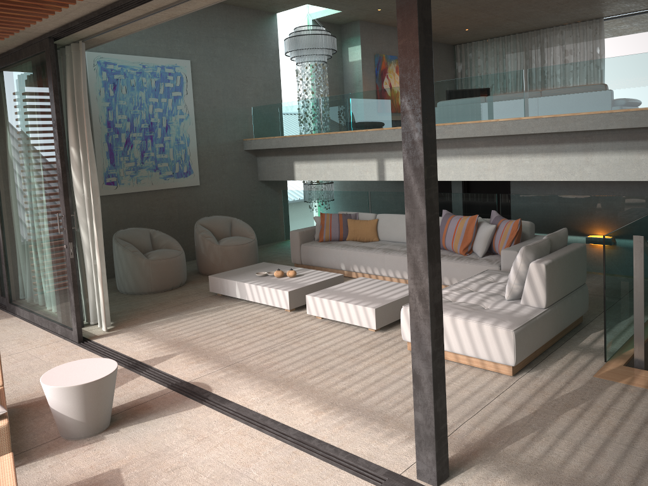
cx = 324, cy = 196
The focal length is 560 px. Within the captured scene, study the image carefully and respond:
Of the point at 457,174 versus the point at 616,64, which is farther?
the point at 457,174

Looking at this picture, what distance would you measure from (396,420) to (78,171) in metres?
4.06

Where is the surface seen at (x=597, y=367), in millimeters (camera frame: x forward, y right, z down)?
(4185, 2044, 1287)

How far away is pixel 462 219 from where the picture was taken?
6675 mm

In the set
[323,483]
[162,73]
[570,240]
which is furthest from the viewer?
[162,73]

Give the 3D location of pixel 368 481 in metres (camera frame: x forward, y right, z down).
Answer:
(2.97, 0.24, 1.52)

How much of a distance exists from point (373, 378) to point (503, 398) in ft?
3.11

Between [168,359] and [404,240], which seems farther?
[404,240]

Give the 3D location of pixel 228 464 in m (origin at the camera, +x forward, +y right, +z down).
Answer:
(3.21, -0.55, 1.54)

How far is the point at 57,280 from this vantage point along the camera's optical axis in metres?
5.65

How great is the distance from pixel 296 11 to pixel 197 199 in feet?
14.2

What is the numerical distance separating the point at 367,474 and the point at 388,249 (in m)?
4.24

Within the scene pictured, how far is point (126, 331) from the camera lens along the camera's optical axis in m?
5.69

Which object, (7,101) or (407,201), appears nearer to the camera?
(407,201)

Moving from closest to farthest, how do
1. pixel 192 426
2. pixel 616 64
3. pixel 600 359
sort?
pixel 192 426 < pixel 600 359 < pixel 616 64

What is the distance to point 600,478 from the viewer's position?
2.86 metres

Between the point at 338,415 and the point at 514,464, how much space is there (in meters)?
1.14

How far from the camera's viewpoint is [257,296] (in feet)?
20.7

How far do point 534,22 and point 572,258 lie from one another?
9.51 m

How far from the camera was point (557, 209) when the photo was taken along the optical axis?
7144 mm

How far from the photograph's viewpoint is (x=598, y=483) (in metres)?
2.81

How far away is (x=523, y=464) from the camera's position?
3.01 m

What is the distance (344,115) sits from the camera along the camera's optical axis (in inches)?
339
